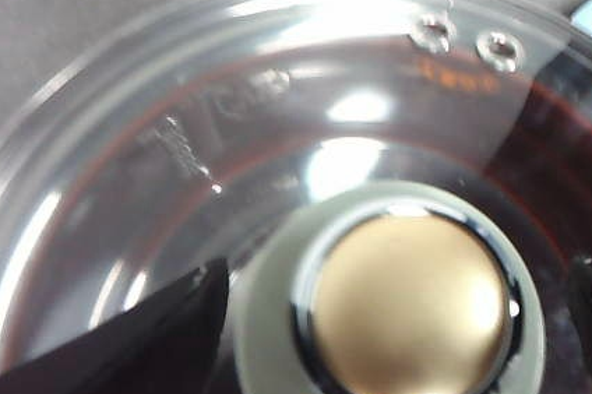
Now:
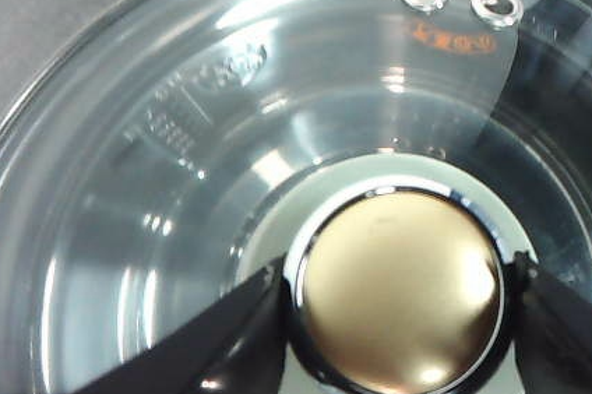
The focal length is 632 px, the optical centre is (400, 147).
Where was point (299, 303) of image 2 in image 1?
moved
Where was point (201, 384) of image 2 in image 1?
on the gripper
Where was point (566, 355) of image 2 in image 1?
on the gripper
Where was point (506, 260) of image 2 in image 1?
moved
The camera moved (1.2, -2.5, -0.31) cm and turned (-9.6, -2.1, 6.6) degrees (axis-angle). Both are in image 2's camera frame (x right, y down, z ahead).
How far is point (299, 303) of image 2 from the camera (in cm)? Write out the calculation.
Same point in image 1: it moved, so can't triangulate
Depth by eye ~ 11.3 cm
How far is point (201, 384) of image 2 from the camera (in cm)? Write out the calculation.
Same point in image 1: it moves with the camera, so can't triangulate
Depth by eye ~ 8.3 cm
